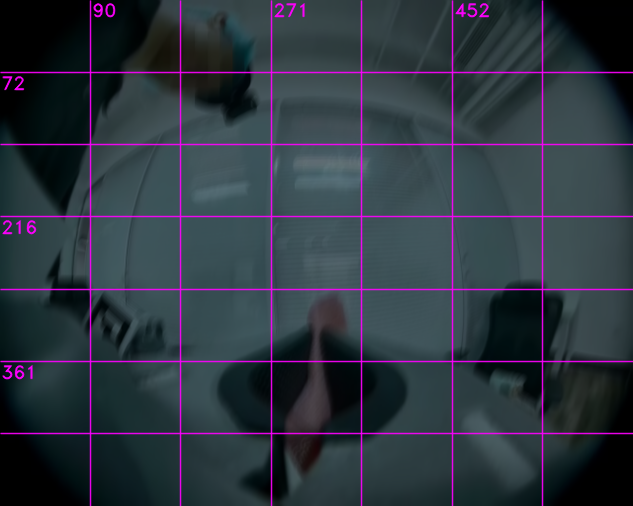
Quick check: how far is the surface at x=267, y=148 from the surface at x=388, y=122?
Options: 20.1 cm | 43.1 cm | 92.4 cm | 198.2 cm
92.4 cm
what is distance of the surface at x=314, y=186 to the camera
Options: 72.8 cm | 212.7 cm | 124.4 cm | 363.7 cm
72.8 cm
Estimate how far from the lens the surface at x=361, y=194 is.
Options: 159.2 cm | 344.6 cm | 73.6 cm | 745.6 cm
73.6 cm
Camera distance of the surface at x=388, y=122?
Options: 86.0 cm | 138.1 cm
86.0 cm
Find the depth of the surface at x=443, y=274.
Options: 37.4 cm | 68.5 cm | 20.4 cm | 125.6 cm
68.5 cm
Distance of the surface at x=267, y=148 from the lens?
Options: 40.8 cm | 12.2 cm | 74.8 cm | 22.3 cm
74.8 cm
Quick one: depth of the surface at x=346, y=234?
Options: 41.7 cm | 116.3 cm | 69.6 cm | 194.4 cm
69.6 cm
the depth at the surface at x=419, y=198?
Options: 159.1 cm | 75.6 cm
75.6 cm
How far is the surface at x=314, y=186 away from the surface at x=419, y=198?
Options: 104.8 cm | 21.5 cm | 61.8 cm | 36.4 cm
61.8 cm
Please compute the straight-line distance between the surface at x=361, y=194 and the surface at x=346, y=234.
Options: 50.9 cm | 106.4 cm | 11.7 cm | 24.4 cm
24.4 cm
